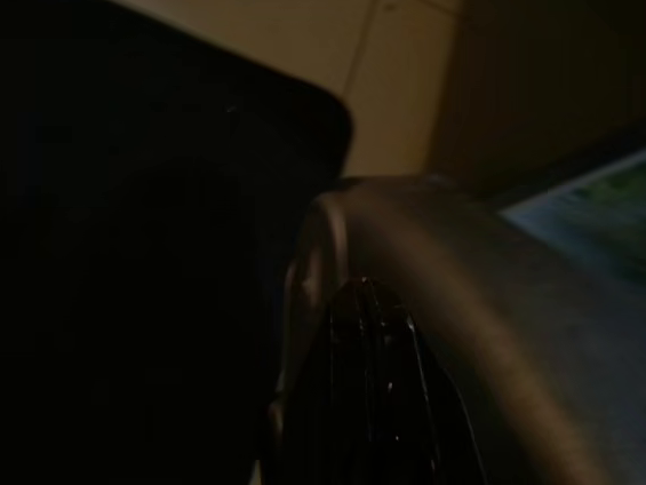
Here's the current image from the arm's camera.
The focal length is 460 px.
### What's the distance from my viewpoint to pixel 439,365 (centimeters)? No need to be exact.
Approximately 8 centimeters.

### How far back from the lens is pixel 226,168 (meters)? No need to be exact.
Roughly 0.41 meters.

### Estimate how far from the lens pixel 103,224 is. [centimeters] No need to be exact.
Somewhere near 37 centimeters.

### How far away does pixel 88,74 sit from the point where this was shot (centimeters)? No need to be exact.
Estimated at 39 centimeters.

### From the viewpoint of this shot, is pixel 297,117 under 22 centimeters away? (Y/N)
N

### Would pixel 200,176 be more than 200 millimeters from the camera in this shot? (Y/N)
Y

